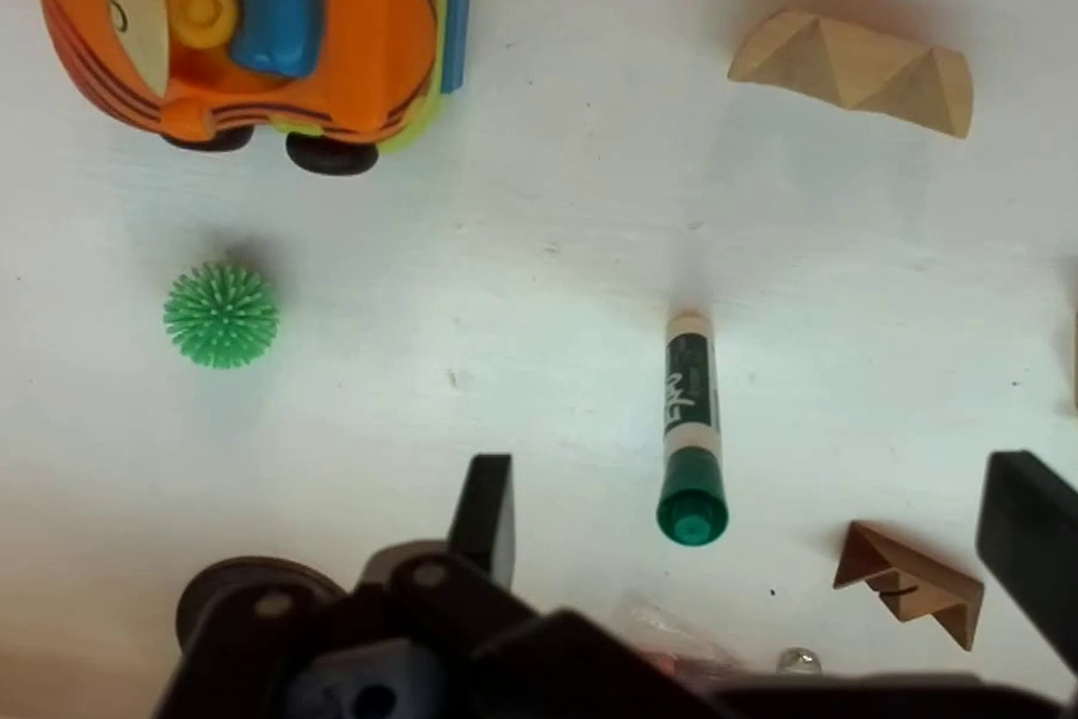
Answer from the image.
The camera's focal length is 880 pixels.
will need to grip the green spiky ball near column 221, row 314, how wide is it
~4.0cm

Which object lies further away from the lens, the orange toy car near column 296, row 38 or the green spiky ball near column 221, row 314?
the green spiky ball

